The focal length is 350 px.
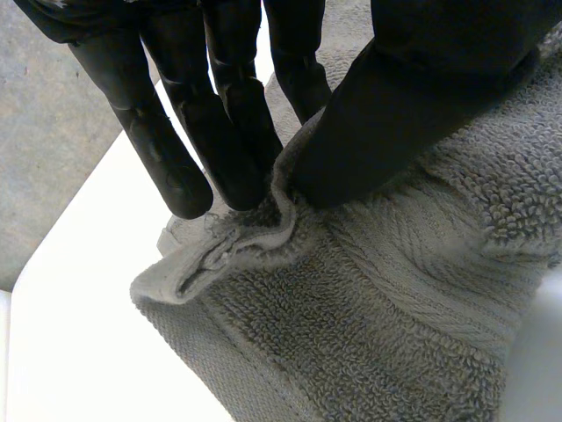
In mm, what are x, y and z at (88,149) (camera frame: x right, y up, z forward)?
(-325, 109, 576)

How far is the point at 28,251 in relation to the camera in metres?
0.569

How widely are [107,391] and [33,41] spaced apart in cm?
50.6

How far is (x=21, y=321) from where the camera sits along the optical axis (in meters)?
0.454

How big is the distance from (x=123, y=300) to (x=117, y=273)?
0.042 metres

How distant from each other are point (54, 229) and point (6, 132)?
0.161 m

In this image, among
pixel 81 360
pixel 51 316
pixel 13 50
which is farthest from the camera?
pixel 13 50

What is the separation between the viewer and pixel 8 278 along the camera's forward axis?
563 millimetres

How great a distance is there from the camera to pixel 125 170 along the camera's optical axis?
47.4 centimetres

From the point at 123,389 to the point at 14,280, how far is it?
465mm

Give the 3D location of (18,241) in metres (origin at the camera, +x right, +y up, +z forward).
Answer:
(-0.431, -0.045, 0.558)

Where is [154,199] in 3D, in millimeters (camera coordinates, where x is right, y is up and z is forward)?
(-133, 15, 360)

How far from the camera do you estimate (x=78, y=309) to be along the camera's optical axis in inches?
13.93

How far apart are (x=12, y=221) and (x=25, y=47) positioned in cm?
26.3

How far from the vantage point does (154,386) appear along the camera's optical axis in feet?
0.737

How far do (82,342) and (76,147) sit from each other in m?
0.373

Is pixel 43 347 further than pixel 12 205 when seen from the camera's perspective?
No

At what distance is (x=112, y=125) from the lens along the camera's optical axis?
587mm

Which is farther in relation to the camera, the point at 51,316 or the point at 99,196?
the point at 99,196

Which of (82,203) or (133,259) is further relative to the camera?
(82,203)

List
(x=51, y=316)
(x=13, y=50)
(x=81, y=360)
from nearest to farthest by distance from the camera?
(x=81, y=360), (x=51, y=316), (x=13, y=50)

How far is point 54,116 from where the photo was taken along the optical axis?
1.759 feet

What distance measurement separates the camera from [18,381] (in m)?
0.369
